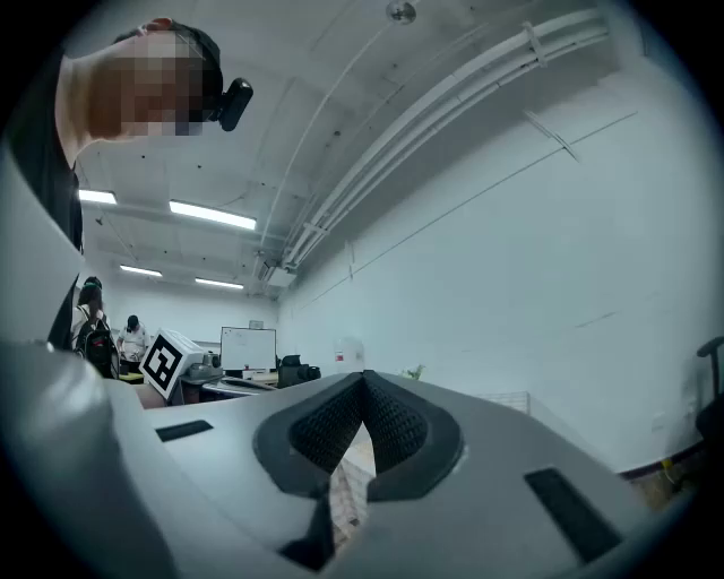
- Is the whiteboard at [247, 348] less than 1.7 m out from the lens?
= no
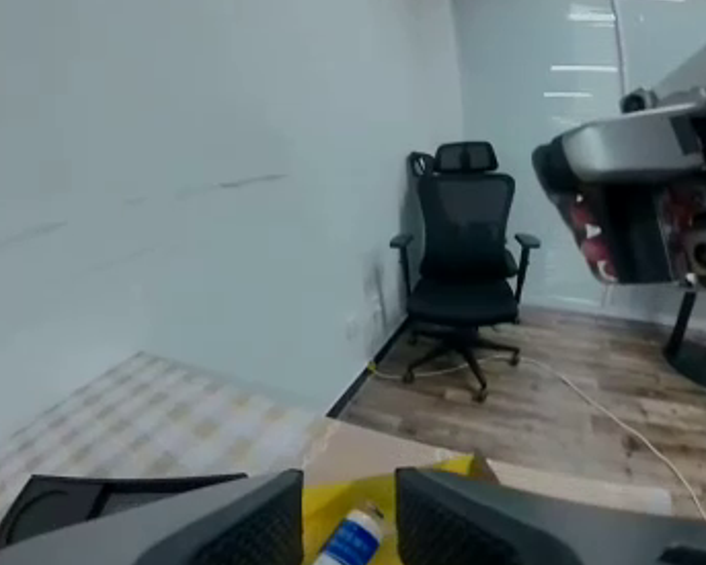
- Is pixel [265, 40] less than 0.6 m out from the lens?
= no
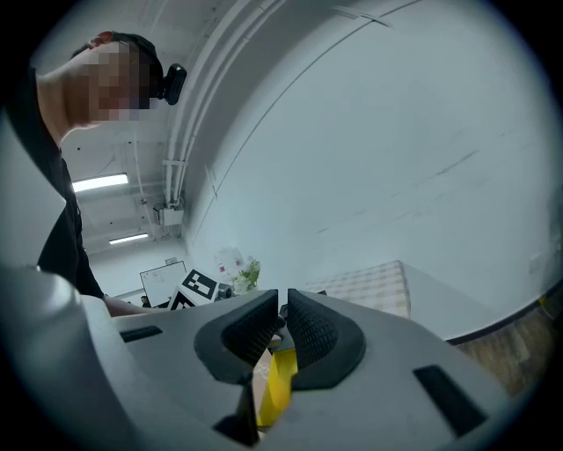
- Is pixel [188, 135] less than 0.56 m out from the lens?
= no
